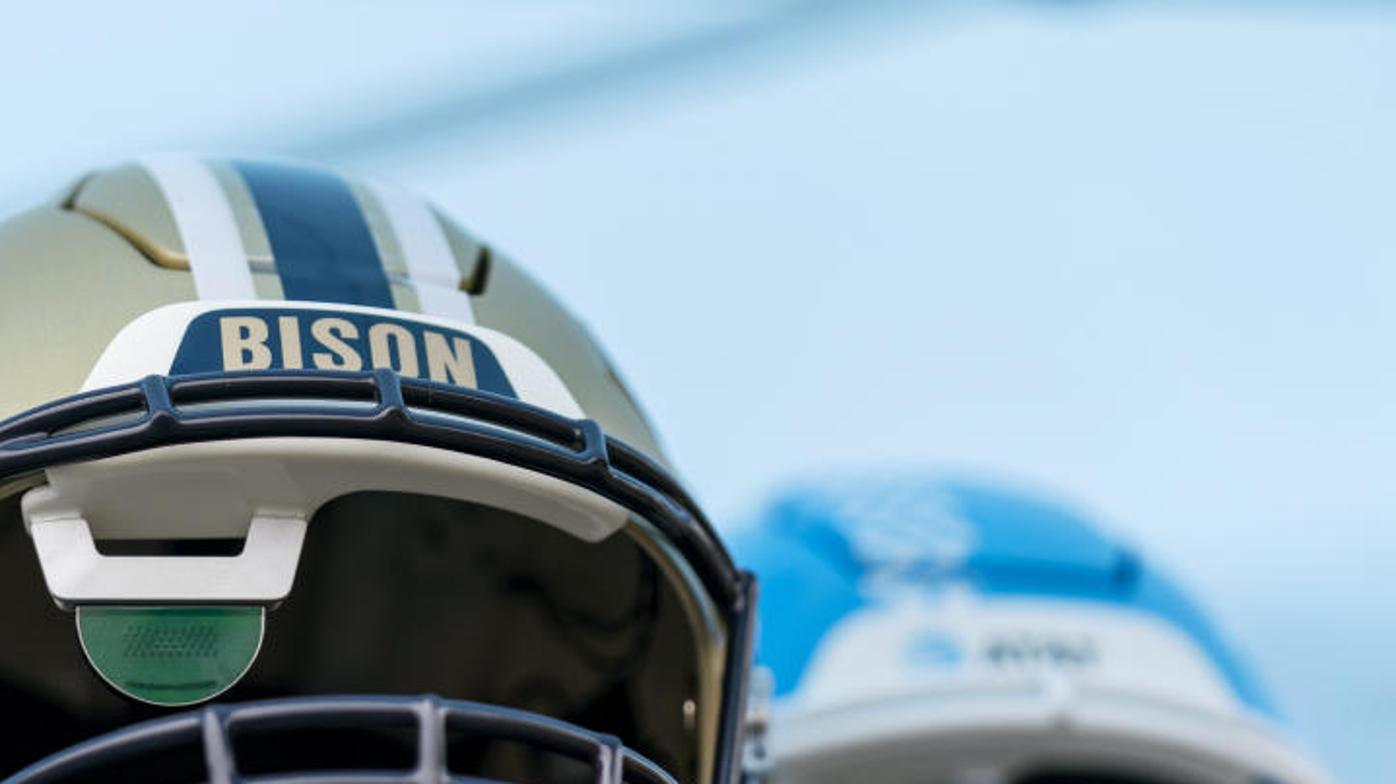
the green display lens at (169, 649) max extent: 40 mm
